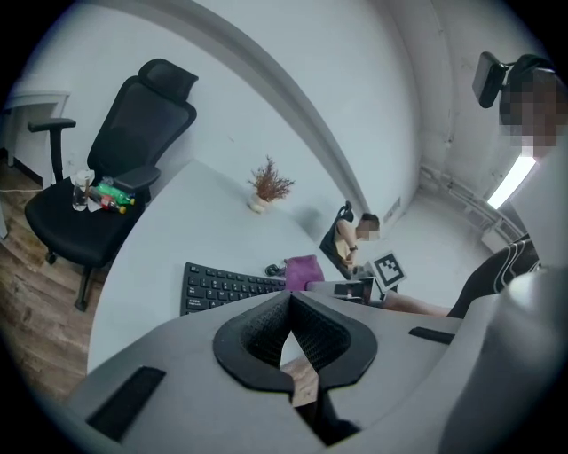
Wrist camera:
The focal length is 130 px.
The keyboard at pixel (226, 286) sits 20.7 cm from the camera.
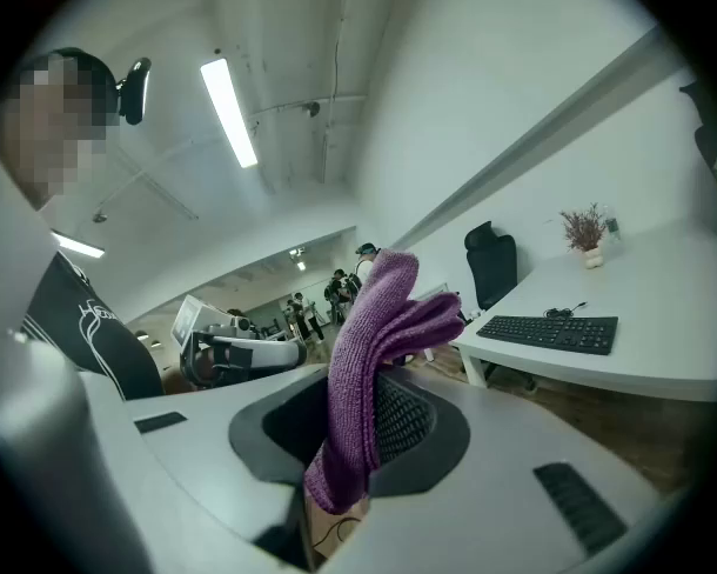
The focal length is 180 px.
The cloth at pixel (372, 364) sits 9.0 cm from the camera.
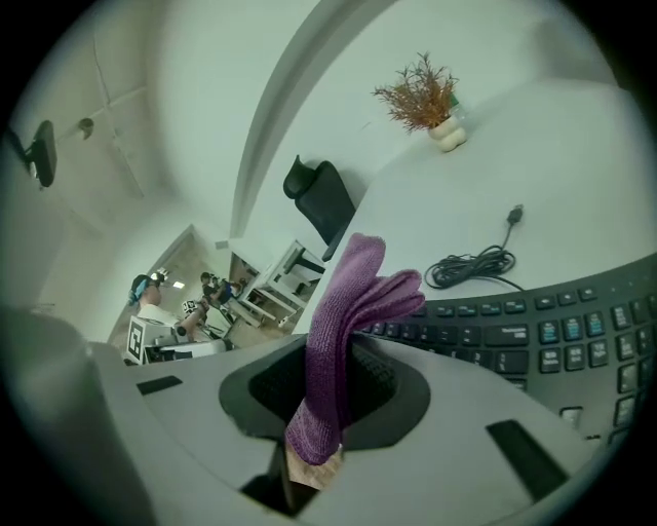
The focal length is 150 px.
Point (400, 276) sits 10.3 cm from the camera.
